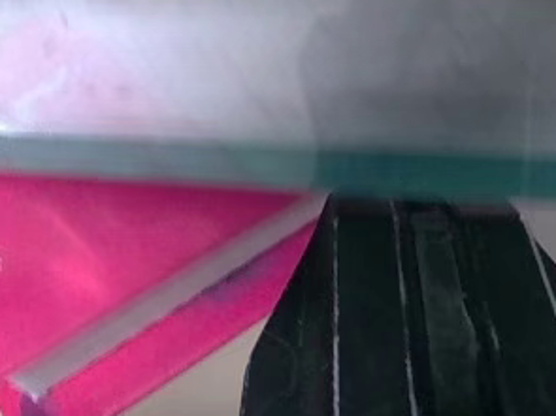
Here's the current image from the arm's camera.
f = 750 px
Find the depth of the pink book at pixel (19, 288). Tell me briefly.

Maybe 102 mm.

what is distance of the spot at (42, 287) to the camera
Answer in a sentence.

It's roughly 101 mm from the lens.

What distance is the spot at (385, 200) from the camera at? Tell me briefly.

Somewhere near 74 mm.

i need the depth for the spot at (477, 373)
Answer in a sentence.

It's roughly 62 mm from the lens.

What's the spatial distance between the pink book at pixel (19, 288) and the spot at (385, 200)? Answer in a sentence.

It's about 54 mm.

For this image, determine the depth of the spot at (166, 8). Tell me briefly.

Roughly 67 mm.

